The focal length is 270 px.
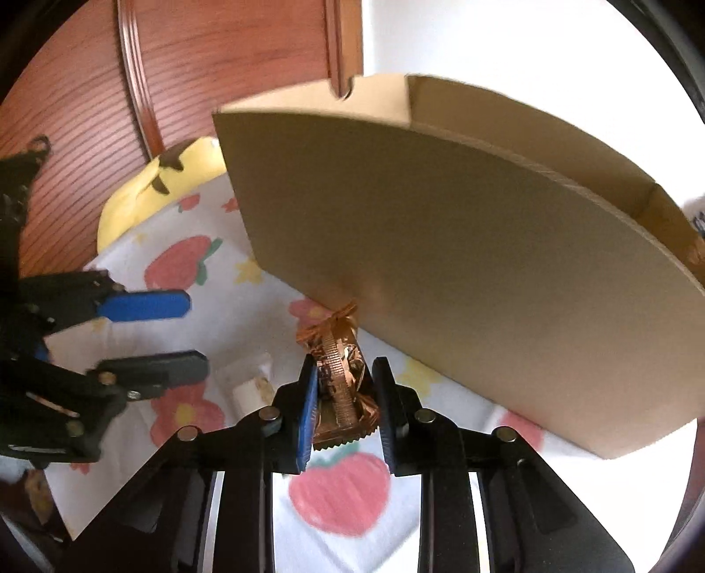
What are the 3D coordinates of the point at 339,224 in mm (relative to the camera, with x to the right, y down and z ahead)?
(-2, -27, 106)

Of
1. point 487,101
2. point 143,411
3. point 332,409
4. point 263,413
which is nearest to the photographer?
point 263,413

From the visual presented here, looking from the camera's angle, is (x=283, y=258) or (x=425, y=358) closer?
(x=425, y=358)

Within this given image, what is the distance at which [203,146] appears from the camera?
0.444 meters

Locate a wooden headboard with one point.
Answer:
(88, 110)

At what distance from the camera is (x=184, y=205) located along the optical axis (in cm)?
27.0

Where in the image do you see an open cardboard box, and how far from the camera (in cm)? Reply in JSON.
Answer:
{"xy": [463, 282], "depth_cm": 8.6}

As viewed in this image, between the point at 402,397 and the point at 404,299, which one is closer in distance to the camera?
the point at 402,397

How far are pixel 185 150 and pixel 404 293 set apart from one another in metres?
0.580

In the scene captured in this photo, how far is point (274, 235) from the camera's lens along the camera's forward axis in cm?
14.7

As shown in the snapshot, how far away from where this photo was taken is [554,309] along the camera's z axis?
6.6cm

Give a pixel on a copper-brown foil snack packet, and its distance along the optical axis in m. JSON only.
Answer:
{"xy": [342, 375], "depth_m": 0.104}

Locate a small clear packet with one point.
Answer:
(251, 384)

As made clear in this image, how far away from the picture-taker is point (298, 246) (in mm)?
139

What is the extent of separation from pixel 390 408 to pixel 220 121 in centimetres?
14.4

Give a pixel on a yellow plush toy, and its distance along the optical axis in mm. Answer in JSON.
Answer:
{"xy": [146, 190], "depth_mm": 444}

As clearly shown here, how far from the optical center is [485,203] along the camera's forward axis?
62 mm

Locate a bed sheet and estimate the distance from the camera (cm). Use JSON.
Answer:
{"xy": [247, 282], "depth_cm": 18.9}

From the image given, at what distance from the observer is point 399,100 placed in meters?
0.223

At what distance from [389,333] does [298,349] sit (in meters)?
0.053

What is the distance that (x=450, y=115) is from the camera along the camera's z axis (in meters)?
0.224

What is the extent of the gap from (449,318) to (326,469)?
0.090 m

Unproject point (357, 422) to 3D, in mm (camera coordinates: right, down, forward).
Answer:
(5, 50, 97)
